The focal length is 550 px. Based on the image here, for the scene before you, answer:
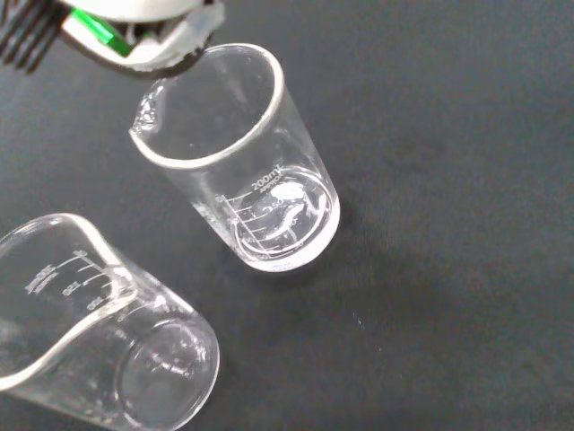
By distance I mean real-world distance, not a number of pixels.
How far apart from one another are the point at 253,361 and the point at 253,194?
0.273ft

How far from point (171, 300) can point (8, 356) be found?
0.220 feet

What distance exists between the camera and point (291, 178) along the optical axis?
0.780 ft

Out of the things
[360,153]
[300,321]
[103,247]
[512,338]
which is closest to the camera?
[103,247]

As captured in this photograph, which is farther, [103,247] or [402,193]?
[402,193]

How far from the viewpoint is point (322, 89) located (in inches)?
13.72

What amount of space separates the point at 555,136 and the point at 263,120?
15.6 centimetres

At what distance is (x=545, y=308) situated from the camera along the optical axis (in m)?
0.229

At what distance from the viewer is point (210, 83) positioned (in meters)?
0.252

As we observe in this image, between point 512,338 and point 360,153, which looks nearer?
point 512,338

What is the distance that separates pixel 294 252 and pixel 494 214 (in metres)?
0.097

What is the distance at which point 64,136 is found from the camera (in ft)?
1.369

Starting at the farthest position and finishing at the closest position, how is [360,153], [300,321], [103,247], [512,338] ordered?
[360,153]
[300,321]
[512,338]
[103,247]

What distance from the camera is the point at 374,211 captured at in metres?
0.284

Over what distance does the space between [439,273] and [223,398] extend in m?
0.115

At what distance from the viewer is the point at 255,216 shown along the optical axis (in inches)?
9.62

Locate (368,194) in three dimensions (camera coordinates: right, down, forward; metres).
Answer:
(0.042, -0.012, 0.291)

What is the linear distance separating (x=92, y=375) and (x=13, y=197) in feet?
0.772

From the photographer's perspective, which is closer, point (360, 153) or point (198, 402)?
point (198, 402)

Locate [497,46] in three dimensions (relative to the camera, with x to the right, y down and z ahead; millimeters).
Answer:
(120, -98, 319)

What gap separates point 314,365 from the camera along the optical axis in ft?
0.816

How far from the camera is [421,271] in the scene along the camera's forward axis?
0.257m

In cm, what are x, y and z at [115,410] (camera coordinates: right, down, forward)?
(-7.8, 8.7, 24.6)
